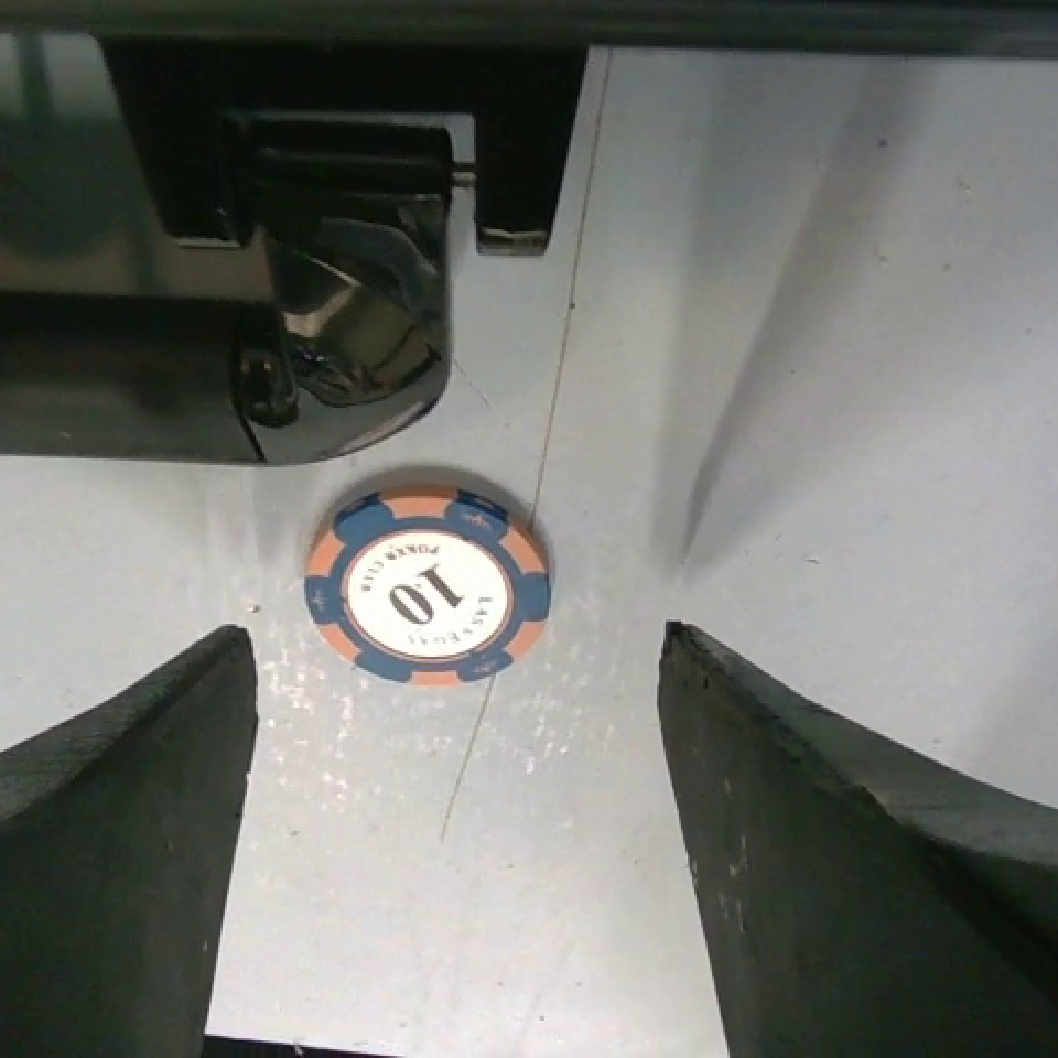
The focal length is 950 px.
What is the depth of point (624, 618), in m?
0.160
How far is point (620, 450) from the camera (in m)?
0.141
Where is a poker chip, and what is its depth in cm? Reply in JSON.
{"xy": [428, 571], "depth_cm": 15.5}
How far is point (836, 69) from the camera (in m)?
0.110
